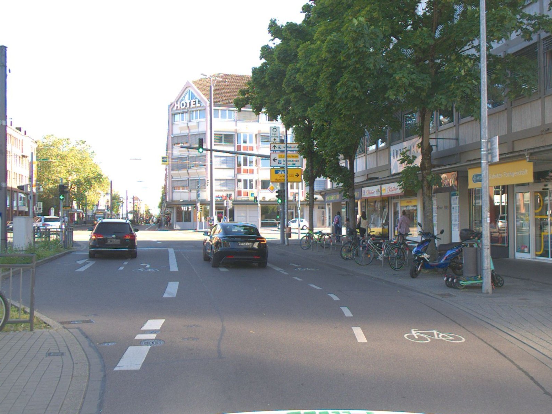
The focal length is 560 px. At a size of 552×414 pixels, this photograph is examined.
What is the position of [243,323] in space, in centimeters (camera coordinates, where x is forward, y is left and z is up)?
(809, 47, -161)

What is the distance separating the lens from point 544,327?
764 centimetres

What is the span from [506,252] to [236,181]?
60061 millimetres

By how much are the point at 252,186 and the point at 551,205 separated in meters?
62.5

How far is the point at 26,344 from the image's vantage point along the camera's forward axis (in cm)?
673

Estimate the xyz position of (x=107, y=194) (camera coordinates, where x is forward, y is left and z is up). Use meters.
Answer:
(79.73, 23.67, 1.63)

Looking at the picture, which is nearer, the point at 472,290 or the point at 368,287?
the point at 472,290

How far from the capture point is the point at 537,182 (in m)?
17.7

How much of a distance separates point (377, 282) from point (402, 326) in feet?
21.6

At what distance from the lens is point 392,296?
11283mm

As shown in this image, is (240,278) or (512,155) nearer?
(240,278)

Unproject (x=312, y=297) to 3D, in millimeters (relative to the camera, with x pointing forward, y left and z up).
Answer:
(11157, -726, -1727)

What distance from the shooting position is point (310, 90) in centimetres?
1914

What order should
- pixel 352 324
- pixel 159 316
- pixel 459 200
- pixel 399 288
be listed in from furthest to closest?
pixel 459 200, pixel 399 288, pixel 159 316, pixel 352 324

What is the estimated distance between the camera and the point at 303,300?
35.3 feet

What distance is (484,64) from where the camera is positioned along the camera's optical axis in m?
11.7

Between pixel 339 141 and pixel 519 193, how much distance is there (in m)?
6.55

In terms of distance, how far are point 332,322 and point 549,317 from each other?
3391 mm

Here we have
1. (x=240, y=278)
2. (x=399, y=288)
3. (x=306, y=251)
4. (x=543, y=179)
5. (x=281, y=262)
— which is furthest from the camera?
(x=306, y=251)

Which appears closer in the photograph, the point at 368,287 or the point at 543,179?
the point at 368,287

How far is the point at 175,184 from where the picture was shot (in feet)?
260

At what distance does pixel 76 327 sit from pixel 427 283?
8.39 m

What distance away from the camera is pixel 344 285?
13.5m
